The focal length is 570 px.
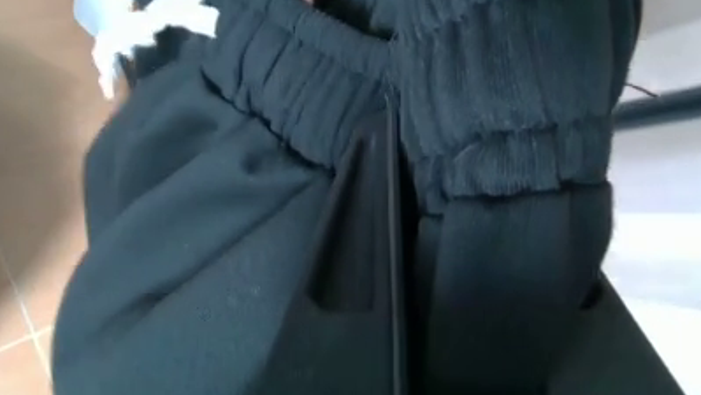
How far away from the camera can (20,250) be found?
110.6cm

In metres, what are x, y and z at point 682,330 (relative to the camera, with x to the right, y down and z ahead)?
(0.487, 0.196, 0.800)

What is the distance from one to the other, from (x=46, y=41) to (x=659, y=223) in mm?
1147

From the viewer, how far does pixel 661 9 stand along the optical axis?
26.35 inches

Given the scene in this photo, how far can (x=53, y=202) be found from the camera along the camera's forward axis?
1.131 meters

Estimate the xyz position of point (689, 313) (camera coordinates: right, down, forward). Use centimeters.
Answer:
(48.7, 16.7, 78.0)

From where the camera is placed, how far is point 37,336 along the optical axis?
112.0cm

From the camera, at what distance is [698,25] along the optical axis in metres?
0.631

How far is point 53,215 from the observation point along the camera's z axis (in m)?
1.132

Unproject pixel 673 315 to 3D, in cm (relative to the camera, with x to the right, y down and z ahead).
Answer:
(47.8, 17.4, 80.6)

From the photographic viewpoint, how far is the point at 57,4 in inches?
44.42

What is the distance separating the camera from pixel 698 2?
0.628 metres

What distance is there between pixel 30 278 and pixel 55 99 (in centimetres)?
34.8

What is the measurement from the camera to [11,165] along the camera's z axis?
3.599 ft
